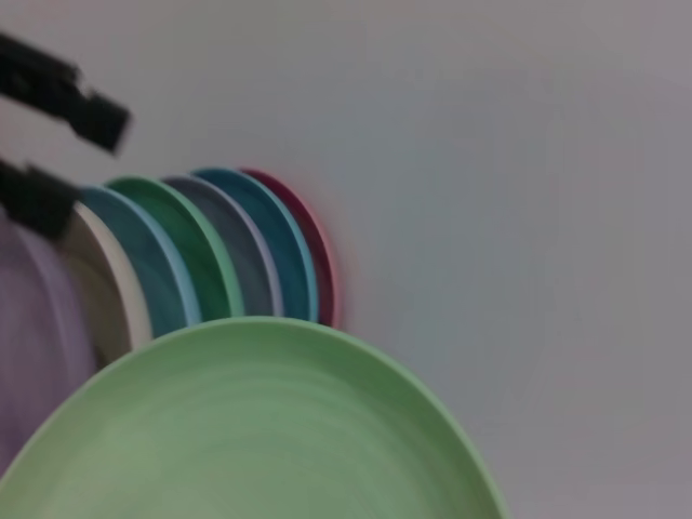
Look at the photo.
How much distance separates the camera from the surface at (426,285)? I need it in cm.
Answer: approx. 47.1 centimeters
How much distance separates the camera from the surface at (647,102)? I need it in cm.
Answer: approx. 36.4 centimeters
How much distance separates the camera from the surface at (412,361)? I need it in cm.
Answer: approx. 48.8 centimeters
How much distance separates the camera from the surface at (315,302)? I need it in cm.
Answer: approx. 48.1 centimeters
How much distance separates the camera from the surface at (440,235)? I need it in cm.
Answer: approx. 45.7 centimeters
